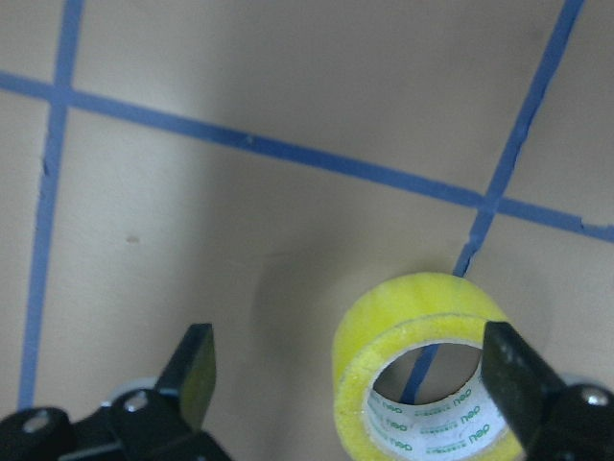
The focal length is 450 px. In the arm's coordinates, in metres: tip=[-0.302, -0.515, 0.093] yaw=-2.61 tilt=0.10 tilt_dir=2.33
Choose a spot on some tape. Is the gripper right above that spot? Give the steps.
Tape: pixel (410, 312)
Where the gripper would land: (334, 242)
Offset right in the image ≈ 0.036 m
Offset up in the image ≈ -0.025 m
Image right, in the arm's axes = (cos(yaw), sin(yaw)) = (cos(-2.61), sin(-2.61)) = (-0.862, -0.507)
Image up, in the arm's axes = (-sin(yaw), cos(yaw)) = (0.507, -0.862)
Move = offset right · image right + offset up · image up = 0.036 · (-0.862, -0.507) + (-0.025) · (0.507, -0.862) = (-0.044, 0.003) m
Target = tip + move = (-0.302, -0.515) + (-0.044, 0.003) = (-0.346, -0.512) m
Length of the move = √((-0.044)² + 0.003²) = 0.044 m
Lined up (within 0.02 m)? 0.044 ≥ 0.02, so no
